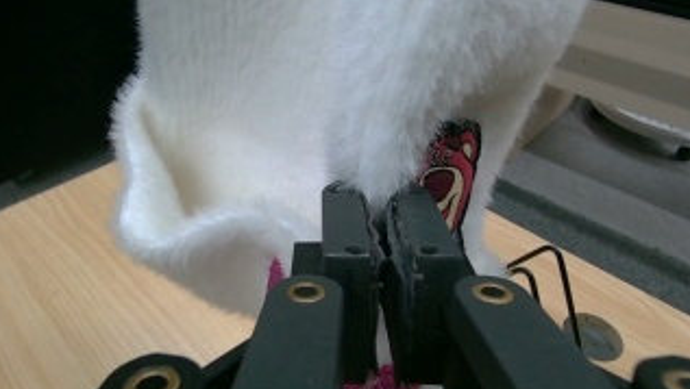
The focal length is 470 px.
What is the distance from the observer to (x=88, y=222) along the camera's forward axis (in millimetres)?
521

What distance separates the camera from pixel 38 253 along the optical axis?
1.590ft

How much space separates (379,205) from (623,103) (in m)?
1.43

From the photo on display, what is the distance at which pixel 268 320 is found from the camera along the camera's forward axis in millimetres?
63

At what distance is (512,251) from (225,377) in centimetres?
47.9

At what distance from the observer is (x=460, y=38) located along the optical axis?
9.1 cm

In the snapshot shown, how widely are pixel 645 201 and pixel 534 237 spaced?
123.0 centimetres

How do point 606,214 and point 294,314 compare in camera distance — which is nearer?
point 294,314

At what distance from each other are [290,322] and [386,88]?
54mm

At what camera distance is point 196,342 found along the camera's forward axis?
40.9cm

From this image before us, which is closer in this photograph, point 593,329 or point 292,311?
point 292,311

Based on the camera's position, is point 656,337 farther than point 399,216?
Yes

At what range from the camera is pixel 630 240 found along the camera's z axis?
1.37 meters

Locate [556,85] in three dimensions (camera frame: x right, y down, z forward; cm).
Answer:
(62.5, -32.3, 141.1)

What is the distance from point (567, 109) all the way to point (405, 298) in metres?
2.08

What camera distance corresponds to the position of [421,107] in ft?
0.32

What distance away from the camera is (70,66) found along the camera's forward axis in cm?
141.4

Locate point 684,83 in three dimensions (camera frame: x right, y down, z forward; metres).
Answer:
(0.842, -0.276, 1.184)

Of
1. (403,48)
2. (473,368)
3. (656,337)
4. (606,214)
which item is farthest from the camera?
(606,214)

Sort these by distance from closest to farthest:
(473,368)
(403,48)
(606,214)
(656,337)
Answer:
(473,368)
(403,48)
(656,337)
(606,214)

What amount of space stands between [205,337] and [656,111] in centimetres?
130.8

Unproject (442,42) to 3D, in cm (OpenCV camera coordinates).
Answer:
(1.9, -2.9, 9.1)

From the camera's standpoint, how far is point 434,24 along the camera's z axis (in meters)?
0.09
